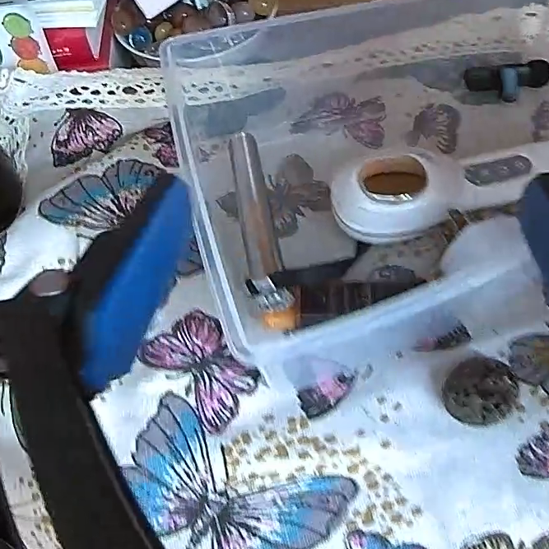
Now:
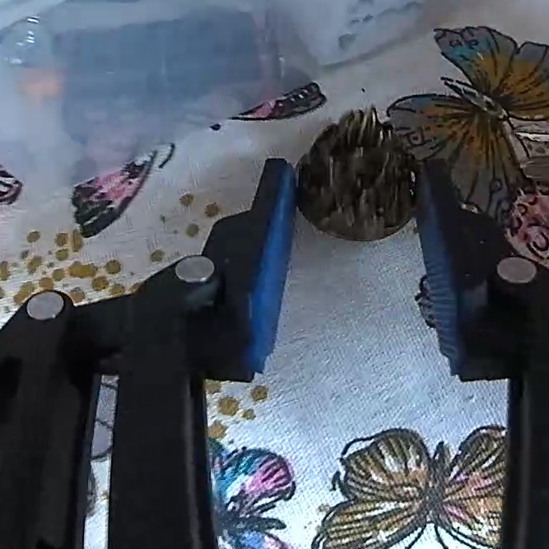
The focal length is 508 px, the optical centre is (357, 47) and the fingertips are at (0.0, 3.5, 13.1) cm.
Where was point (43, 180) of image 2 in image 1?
[277, 383]
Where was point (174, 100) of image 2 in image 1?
[372, 340]
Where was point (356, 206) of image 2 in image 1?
[487, 406]
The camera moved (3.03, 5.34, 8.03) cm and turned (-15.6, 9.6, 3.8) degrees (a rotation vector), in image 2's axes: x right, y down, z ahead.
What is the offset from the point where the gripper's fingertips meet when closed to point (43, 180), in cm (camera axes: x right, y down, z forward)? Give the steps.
Same point in image 1: (277, 383)
Lens distortion: too large to triangulate
Estimated depth ≈ 11.3 cm
Right of the camera ≈ -8.4 cm
Down from the camera ≈ 3.5 cm
From the fingertips = (right, down, depth) − fingertips = (-8.4, 3.5, 11.3) − (0.0, 3.5, 13.1) = (-8.4, 0.0, -1.8) cm
Between the fingers? no
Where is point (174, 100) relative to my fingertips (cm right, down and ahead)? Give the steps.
Same point in image 1: (372, 340)
Lens distortion: too large to triangulate
Estimated depth ≈ 12.0 cm
Right of the camera ≈ -4.6 cm
Down from the camera ≈ 1.3 cm
From the fingertips = (right, down, depth) − fingertips = (-4.6, 1.3, 12.0) − (0.0, 3.5, 13.1) = (-4.6, -2.2, -1.1) cm
Between the fingers? no
